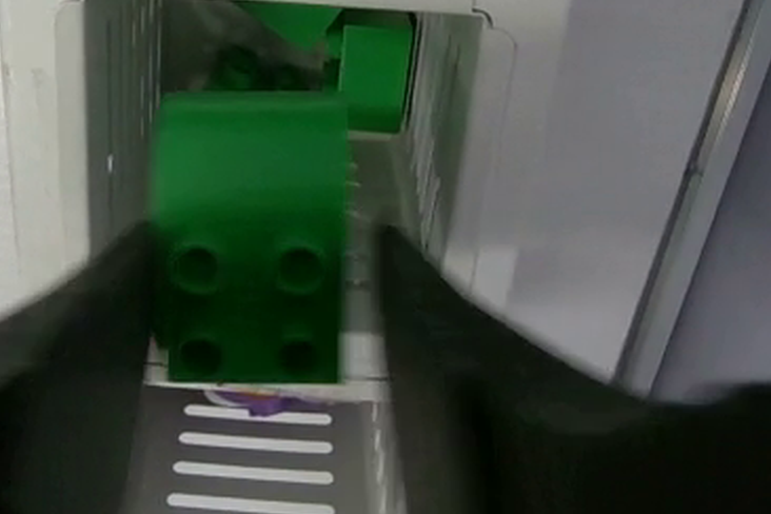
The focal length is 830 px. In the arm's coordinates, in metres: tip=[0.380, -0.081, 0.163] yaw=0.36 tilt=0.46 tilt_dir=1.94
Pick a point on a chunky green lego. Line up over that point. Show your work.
Chunky green lego: at (247, 165)
Where the gripper would land: (265, 241)
Gap right in the picture: about -0.002 m
Gap up in the picture: about 0.019 m
Picture right, in the arm's axes = (cos(yaw), sin(yaw)) = (cos(0.36), sin(0.36)) = (0.936, 0.352)
Picture up, in the arm's axes = (-sin(yaw), cos(yaw)) = (-0.352, 0.936)
Move = gap right * picture right + gap up * picture up = -0.002 * (0.936, 0.352) + 0.019 * (-0.352, 0.936) = (-0.009, 0.017) m
Target = tip + move = (0.380, -0.081) + (-0.009, 0.017) = (0.371, -0.064) m
Length of the move = sqrt((-0.009)^2 + 0.017^2) = 0.019 m
Lined up before the move (within 0.02 m)? 0.019 < 0.02, so yes
